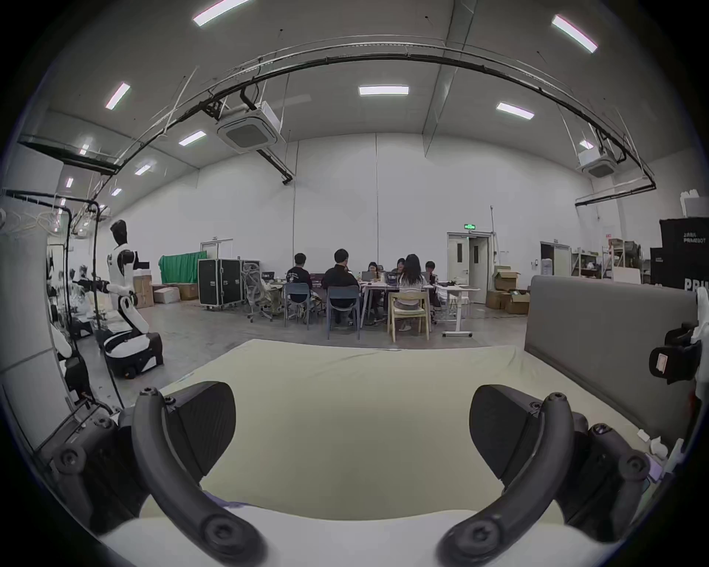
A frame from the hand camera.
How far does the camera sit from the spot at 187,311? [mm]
4310 mm
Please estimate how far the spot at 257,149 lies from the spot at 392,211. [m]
3.984 m
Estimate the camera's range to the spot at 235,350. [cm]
122.6 cm
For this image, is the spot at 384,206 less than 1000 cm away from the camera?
yes
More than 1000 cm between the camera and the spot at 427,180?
no
